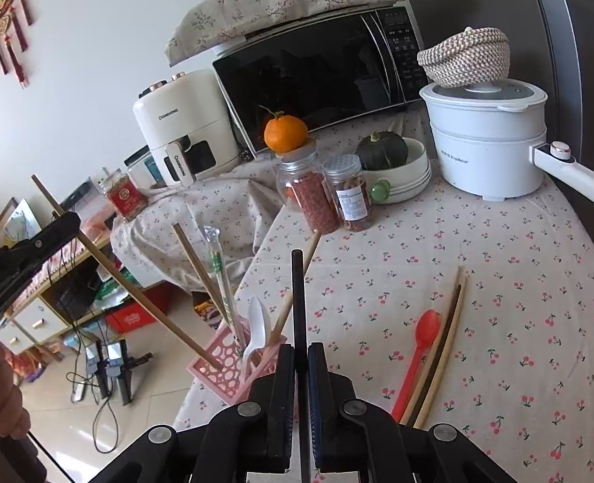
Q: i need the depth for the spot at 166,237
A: Maybe 731 mm.
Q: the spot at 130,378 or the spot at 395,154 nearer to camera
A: It's the spot at 395,154.
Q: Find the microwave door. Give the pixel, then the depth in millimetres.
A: 324,75, 558 mm
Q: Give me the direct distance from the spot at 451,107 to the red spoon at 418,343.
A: Approximately 341 mm.
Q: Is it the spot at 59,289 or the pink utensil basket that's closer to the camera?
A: The pink utensil basket sits closer.
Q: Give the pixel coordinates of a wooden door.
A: No wooden door in view, so I can't say.
